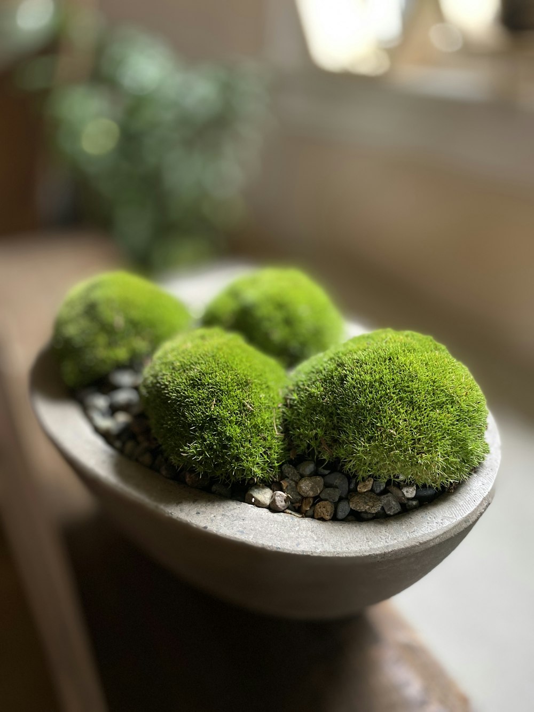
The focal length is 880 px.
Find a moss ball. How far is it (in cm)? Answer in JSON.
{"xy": [388, 411], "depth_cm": 40.3}
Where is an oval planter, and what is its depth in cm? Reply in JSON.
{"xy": [259, 534], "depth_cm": 39.3}
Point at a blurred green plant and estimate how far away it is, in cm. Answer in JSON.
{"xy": [159, 146], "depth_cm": 126.4}
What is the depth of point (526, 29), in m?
0.890
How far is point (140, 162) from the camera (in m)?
1.281
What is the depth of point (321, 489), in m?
0.417
